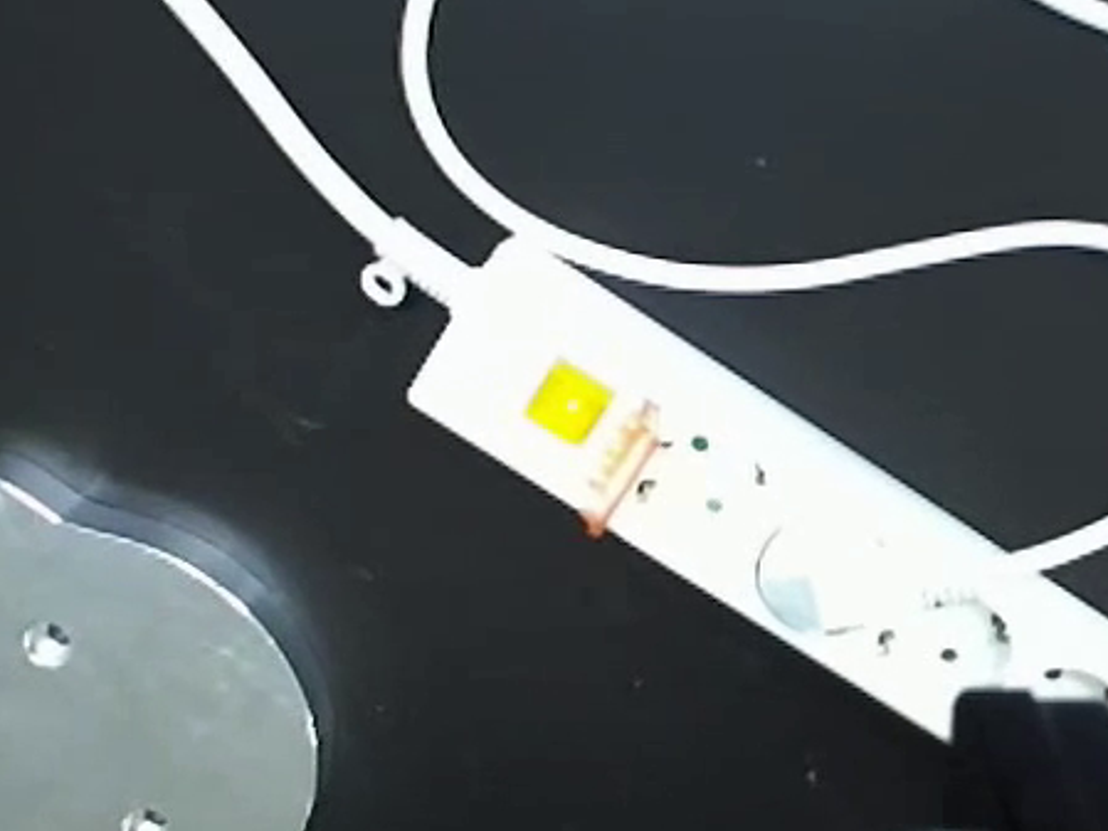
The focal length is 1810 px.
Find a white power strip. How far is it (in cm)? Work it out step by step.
Position in the image: (657, 442)
Opposite edges: (859, 689), (966, 526)
Size in pixels = √((966 − 859)² + (689 − 526)²) = 195 px
Real size ≈ 5.8 cm
Distance from the camera = focal length × real size / size in pixels = 1810 × 5.8 / 195 = 53.8 cm
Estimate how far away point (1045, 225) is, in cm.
50.5
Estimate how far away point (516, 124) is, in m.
0.510
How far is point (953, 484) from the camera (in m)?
0.541
